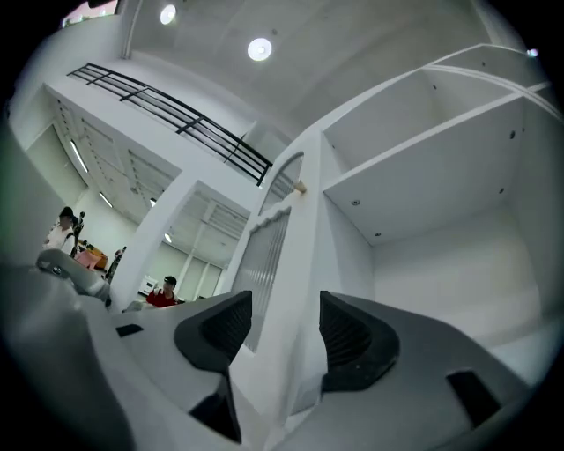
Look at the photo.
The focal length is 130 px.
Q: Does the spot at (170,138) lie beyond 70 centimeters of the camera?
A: Yes
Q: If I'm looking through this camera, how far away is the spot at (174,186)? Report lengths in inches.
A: It's 45.6 inches away.
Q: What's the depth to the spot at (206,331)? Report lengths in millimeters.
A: Roughly 50 millimeters from the viewpoint.
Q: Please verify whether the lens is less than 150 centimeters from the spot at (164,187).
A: No
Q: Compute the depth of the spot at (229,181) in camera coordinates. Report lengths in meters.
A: It's about 1.608 meters away.
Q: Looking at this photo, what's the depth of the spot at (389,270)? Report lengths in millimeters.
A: The depth is 265 millimeters.
